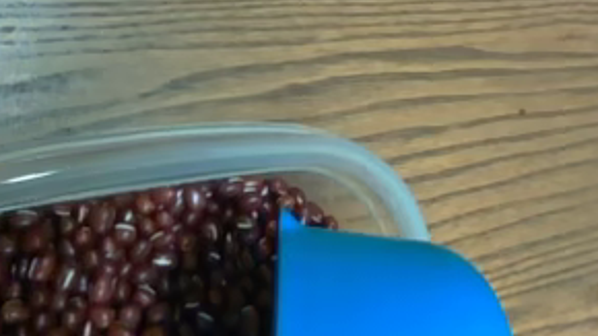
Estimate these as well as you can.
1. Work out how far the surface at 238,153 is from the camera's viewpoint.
15.9 cm
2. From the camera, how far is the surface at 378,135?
26.3 cm
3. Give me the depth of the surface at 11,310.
15.8 cm
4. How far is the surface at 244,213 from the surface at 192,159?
4.1 cm
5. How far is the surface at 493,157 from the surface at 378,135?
6.2 cm
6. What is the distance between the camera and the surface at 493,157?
29.2 cm
